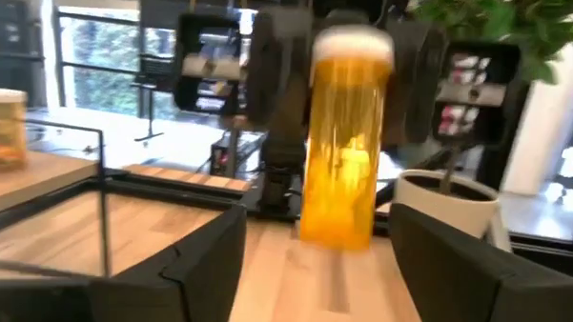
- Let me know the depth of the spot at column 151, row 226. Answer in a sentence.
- The picture puts the spot at column 151, row 226 at a depth of 0.498 m.
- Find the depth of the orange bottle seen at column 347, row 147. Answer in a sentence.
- The camera is separated from the orange bottle seen at column 347, row 147 by 0.093 m.
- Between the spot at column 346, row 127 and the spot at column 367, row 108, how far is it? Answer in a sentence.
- Measured in 3D, the distance from the spot at column 367, row 108 to the spot at column 346, row 127 is 0.009 m.
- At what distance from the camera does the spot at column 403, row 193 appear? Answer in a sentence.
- By my estimate, the spot at column 403, row 193 is 0.415 m from the camera.
